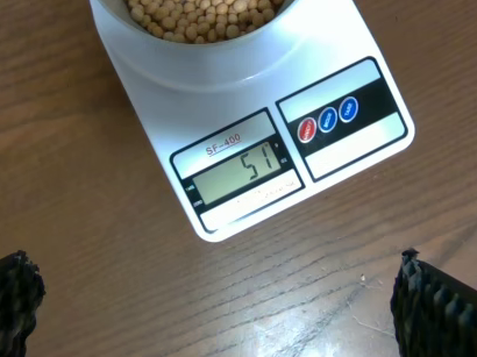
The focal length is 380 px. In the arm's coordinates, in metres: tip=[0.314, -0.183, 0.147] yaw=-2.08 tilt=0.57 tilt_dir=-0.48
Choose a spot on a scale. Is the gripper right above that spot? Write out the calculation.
Scale: at (275, 114)
Spot straight below the gripper: (222, 228)
Offset right in the image ~ 0.032 m
Offset up in the image ~ 0.070 m
Image right, in the arm's axes = (cos(yaw), sin(yaw)) = (cos(-2.08), sin(-2.08)) = (-0.487, -0.873)
Image up, in the arm's axes = (-sin(yaw), cos(yaw)) = (0.873, -0.487)
Move = offset right * image right + offset up * image up = 0.032 * (-0.487, -0.873) + 0.070 * (0.873, -0.487) = (0.046, -0.062) m
Target = tip + move = (0.314, -0.183) + (0.046, -0.062) = (0.360, -0.245) m
Length of the move = sqrt(0.046**2 + (-0.062)**2) = 0.077 m
Lined up (within 0.02 m)? 0.077 >= 0.02, so no
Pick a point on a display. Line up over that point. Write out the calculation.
Display: at (254, 164)
Spot straight below the gripper: (222, 228)
Offset right in the image ~ 0.019 m
Offset up in the image ~ 0.039 m
Image right, in the arm's axes = (cos(yaw), sin(yaw)) = (cos(-2.08), sin(-2.08)) = (-0.487, -0.873)
Image up, in the arm's axes = (-sin(yaw), cos(yaw)) = (0.873, -0.487)
Move = offset right * image right + offset up * image up = 0.019 * (-0.487, -0.873) + 0.039 * (0.873, -0.487) = (0.025, -0.036) m
Target = tip + move = (0.314, -0.183) + (0.025, -0.036) = (0.339, -0.219) m
Length of the move = sqrt(0.025**2 + (-0.036)**2) = 0.044 m
Already lined up (within 0.02 m)? 0.044 >= 0.02, so no
